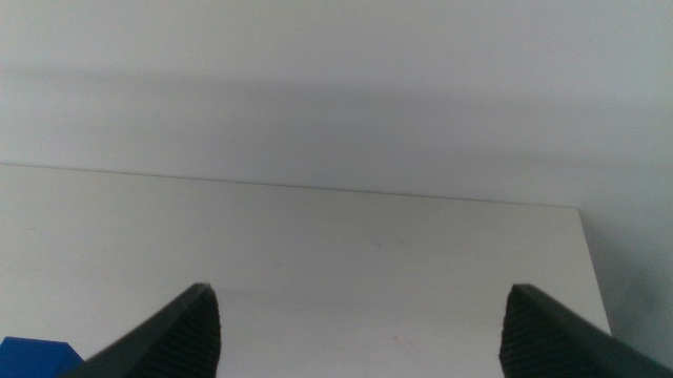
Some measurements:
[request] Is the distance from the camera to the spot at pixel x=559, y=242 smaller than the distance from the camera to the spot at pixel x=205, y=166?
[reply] Yes
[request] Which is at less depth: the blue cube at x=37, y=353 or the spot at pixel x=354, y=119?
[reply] The blue cube at x=37, y=353, it seems.
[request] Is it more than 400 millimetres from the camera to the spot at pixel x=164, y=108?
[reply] Yes
